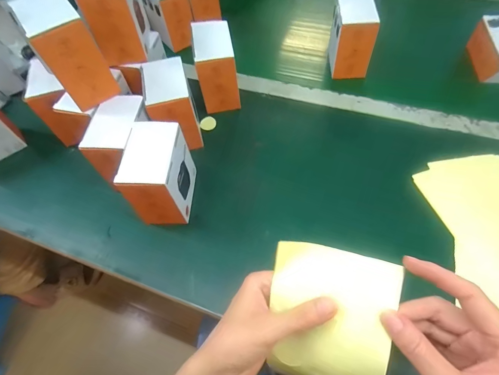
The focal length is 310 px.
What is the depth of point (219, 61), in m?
0.51
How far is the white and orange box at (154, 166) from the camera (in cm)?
43.4
